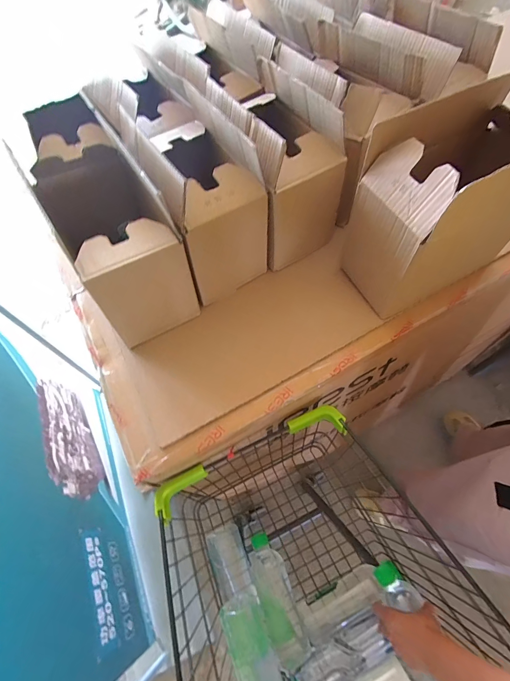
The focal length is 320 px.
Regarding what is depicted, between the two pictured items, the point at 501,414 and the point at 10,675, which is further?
the point at 501,414

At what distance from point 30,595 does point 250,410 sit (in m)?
0.527

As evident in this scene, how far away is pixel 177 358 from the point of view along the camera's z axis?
1.800 ft

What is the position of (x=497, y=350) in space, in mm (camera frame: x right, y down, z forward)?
(880, 37, 1188)

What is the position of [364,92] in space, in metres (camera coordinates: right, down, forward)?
(0.163, -0.372, 0.488)

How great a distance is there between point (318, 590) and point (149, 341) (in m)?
0.567

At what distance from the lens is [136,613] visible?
820 millimetres

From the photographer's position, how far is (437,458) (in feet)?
3.668

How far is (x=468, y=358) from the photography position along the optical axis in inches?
48.67

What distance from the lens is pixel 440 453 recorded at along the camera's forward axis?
1125 mm

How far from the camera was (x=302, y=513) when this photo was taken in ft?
2.226

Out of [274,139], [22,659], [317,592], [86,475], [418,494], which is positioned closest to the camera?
[274,139]

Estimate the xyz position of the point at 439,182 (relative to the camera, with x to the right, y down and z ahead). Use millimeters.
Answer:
(200, -171, 354)

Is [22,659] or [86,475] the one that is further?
[86,475]

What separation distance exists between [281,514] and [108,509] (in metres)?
0.536

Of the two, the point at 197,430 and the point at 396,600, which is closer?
the point at 197,430

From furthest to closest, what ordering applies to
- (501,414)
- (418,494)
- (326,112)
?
(501,414) > (418,494) > (326,112)

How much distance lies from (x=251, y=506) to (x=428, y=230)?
1.974 feet

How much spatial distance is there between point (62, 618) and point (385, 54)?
113.6 cm

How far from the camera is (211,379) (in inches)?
23.53

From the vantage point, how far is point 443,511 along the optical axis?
0.659 m

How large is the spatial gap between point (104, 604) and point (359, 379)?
0.749 m

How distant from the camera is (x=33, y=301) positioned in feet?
4.796
